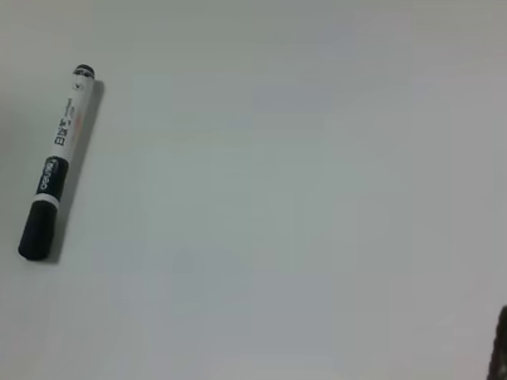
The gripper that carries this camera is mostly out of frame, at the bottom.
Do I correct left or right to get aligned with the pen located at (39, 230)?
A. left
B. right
A
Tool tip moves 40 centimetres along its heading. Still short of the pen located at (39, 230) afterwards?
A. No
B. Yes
A
